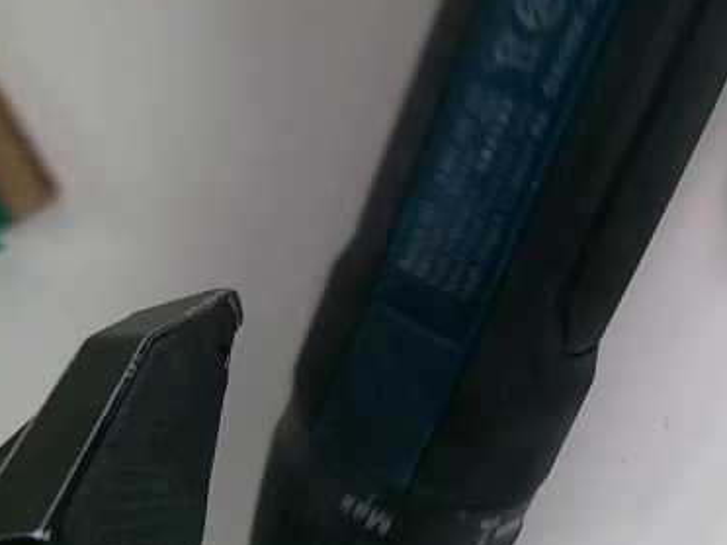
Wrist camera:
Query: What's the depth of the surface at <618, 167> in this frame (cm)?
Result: The camera is 8.3 cm from the surface at <618, 167>.
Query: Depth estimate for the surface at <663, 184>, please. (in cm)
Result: 8.8 cm from the camera.
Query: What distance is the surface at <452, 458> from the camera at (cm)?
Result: Roughly 9.7 cm.
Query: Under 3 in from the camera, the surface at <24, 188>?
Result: No
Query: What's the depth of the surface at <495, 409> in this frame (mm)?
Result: I'd estimate 96 mm.
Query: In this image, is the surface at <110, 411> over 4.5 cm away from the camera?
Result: Yes
